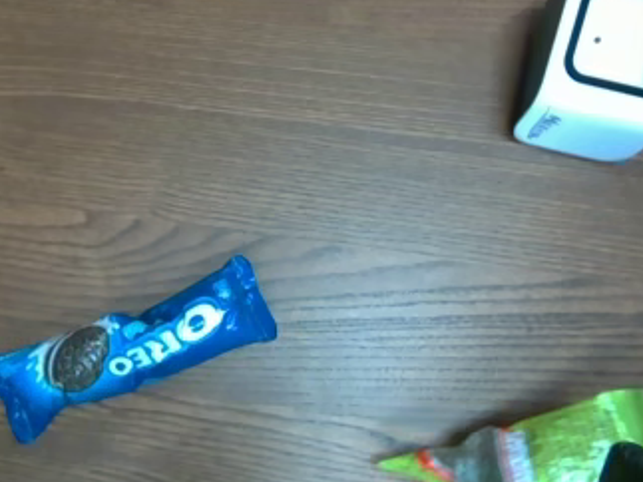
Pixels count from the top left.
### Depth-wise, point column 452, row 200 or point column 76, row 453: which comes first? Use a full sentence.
Comparing point column 452, row 200 and point column 76, row 453, the smaller distance from the camera belongs to point column 76, row 453.

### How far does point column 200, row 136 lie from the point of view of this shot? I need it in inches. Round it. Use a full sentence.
Looking through the camera, point column 200, row 136 is about 19 inches away.

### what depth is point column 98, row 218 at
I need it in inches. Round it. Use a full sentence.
The camera sees point column 98, row 218 at a depth of 18 inches.

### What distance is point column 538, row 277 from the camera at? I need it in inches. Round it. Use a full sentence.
The image puts point column 538, row 277 at a depth of 19 inches.

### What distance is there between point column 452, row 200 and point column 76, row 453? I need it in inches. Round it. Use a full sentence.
Taking depth into account, point column 452, row 200 and point column 76, row 453 are 13 inches apart.

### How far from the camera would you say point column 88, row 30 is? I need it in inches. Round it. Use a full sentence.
Point column 88, row 30 has a depth from the camera of 19 inches.

